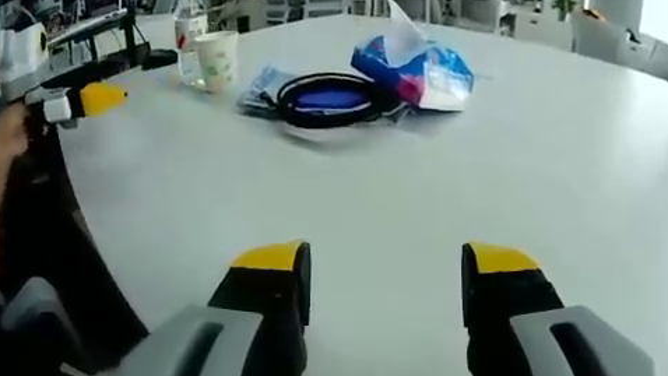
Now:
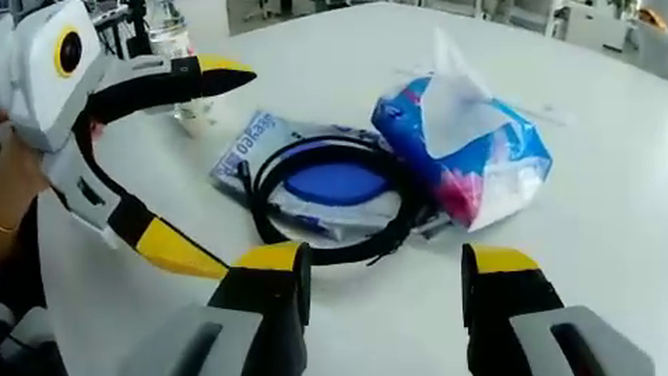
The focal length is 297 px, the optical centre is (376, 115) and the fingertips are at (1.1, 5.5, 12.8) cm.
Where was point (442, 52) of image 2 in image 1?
[394, 16]
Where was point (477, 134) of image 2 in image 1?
[418, 53]
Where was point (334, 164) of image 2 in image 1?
[327, 90]
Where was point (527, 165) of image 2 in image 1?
[455, 77]
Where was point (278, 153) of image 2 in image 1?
[288, 84]
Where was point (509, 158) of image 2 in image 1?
[439, 65]
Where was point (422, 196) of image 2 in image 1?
[389, 97]
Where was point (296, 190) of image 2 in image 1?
[304, 103]
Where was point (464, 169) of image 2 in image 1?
[413, 74]
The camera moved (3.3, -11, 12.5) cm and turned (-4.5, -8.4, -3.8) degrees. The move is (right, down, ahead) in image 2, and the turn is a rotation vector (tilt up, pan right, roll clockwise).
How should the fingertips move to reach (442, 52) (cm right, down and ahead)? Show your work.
In image 1: (394, 16)
Lens distortion: too large to triangulate
Estimated depth ~ 22.5 cm
Right of the camera ~ 5.1 cm
Down from the camera ~ -5.0 cm
Offset = (right, down, depth) - fingertips = (5.1, -5.0, 22.5) - (1.1, 5.5, 12.8) = (4.0, -10.5, 9.7) cm
Between the fingers? no
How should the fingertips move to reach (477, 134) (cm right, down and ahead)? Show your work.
In image 1: (418, 53)
Lens distortion: small
Without the rotation = (418, 53) rotated by (4.5, 8.4, 3.8) degrees = (470, 30)
Disparity in y = 30 - 134 = -104 px
Pixels from centre = 30 - 115 = -85 px
Depth = (focal length * move down - pixels from centre * move ahead) / disparity = (297 * (-11) - (-85) * 12.5) / (-104) = (-3267 - (-1062.5)) / (-104) = -2204.5 / (-104) = 21.2 cm
Right of the camera ~ 7.5 cm
Down from the camera ~ 1.4 cm
Offset = (right, down, depth) - fingertips = (7.5, 1.4, 21.2) - (1.1, 5.5, 12.8) = (6.4, -4.1, 8.4) cm
Between the fingers? no
